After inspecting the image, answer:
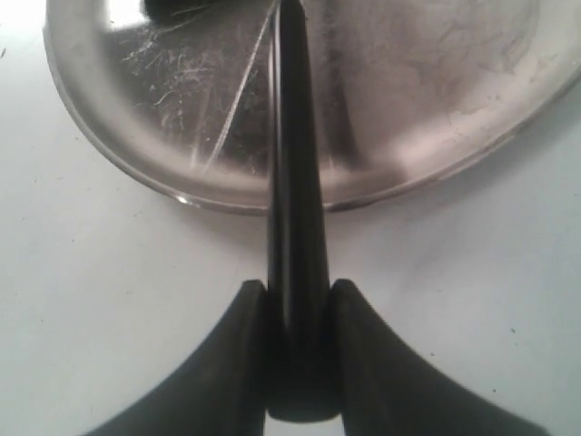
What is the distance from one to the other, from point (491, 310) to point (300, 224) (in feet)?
0.242

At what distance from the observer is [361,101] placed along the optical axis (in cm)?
17.0

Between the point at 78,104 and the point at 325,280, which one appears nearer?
the point at 325,280

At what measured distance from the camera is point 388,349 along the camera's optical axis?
0.078m

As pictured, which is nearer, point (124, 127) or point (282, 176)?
point (282, 176)

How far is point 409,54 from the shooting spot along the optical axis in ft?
0.558

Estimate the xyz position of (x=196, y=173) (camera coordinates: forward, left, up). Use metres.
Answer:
(0.175, 0.036, 0.010)

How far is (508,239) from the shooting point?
0.482 ft

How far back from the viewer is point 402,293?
15.0 centimetres

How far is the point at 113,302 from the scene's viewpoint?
179mm

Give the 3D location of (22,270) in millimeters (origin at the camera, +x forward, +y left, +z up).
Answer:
(196, 116, -31)

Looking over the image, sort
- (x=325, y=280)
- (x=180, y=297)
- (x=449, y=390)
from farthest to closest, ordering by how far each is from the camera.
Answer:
(x=180, y=297) → (x=325, y=280) → (x=449, y=390)

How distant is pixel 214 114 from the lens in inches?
7.23

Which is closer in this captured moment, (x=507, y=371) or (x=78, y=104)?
(x=507, y=371)

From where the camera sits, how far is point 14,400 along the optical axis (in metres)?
0.180

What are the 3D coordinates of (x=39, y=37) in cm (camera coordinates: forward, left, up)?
(23.4, 12.9, 8.4)

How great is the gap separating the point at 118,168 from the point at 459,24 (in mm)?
143

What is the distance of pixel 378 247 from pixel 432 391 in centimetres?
9.2

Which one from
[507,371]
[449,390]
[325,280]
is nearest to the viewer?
[449,390]

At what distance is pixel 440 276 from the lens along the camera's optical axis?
0.149 m

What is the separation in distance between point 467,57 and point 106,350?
0.174 metres

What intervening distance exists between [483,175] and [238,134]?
3.63 inches
